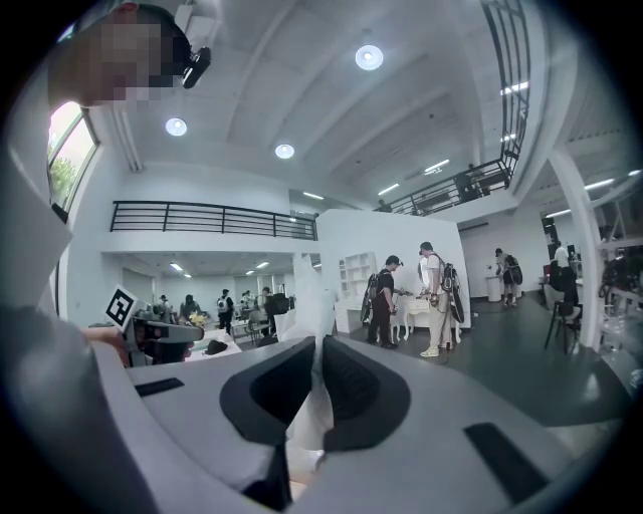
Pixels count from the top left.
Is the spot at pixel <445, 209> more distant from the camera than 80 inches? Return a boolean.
True
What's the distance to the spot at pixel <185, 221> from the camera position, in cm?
Depth: 278.9 centimeters.
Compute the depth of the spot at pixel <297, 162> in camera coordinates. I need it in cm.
That's 506.8 centimeters.
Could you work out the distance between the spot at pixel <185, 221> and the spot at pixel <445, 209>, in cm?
They're about 659.1 centimeters apart.
